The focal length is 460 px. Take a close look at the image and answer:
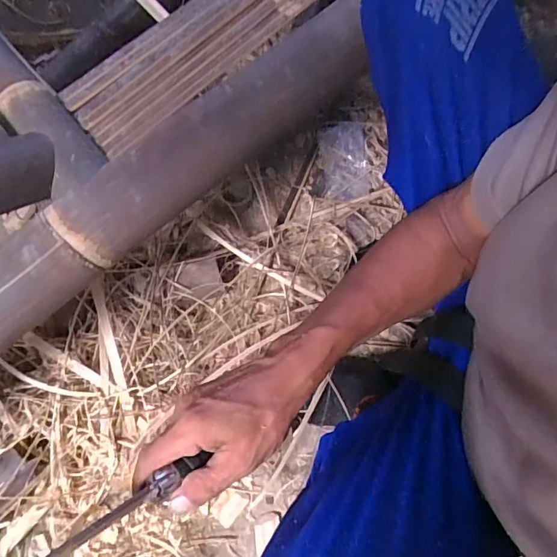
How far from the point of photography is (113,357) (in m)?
0.70

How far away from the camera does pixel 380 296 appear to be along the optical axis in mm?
396

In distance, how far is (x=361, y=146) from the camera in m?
0.85

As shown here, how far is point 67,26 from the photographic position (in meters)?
0.89

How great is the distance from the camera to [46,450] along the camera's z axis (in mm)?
692

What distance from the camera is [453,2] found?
396 millimetres

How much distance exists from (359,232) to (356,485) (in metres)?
0.50

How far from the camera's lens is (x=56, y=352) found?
2.281 ft

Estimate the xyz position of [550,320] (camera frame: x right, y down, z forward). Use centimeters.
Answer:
(21.5, 3.4, 36.7)

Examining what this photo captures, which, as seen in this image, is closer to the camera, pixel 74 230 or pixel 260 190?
pixel 74 230

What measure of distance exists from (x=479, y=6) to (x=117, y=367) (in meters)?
0.64

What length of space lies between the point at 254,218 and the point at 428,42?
0.47m

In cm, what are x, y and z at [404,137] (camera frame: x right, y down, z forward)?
(13.0, -14.5, 47.8)

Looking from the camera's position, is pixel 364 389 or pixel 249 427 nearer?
pixel 249 427

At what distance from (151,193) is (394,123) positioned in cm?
25.9

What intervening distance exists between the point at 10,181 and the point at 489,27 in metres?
0.45

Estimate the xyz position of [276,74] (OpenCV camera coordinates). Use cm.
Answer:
(-0.2, -20.9, 47.5)

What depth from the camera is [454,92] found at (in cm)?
44.0

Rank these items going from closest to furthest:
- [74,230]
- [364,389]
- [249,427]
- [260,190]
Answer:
[249,427] < [74,230] < [364,389] < [260,190]

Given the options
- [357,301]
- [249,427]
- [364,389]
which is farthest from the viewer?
[364,389]

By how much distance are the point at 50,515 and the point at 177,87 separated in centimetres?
64.8

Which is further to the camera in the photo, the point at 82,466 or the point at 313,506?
the point at 82,466

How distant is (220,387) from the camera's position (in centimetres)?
36.0
